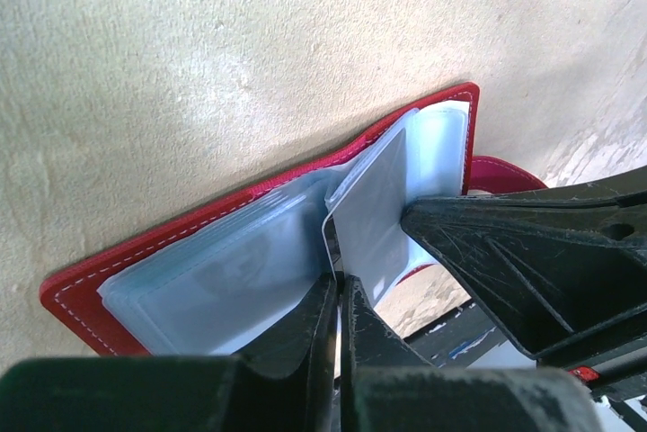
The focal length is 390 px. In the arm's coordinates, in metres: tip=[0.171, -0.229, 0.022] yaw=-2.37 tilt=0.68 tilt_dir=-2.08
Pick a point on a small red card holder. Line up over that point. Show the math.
Small red card holder: pixel (68, 296)
Where the gripper would land: (315, 257)
Offset right in the image ≈ -0.076 m
Offset up in the image ≈ 0.034 m (measured parallel to the ground, though from here the point appears below the landing spot)
Image right, in the arm's axes = (cos(yaw), sin(yaw)) = (cos(-2.37), sin(-2.37)) = (-0.717, -0.697)
Image up, in the arm's axes = (-sin(yaw), cos(yaw)) = (0.697, -0.717)
Move = offset right × image right + offset up × image up = -0.076 × (-0.717, -0.697) + 0.034 × (0.697, -0.717) = (0.078, 0.029) m
Goal = tip + move = (0.171, -0.229) + (0.078, 0.029) = (0.249, -0.200) m
Length of the move = √(0.078² + 0.029²) = 0.083 m
Already lined up (within 0.02 m)? 0.083 ≥ 0.02, so no
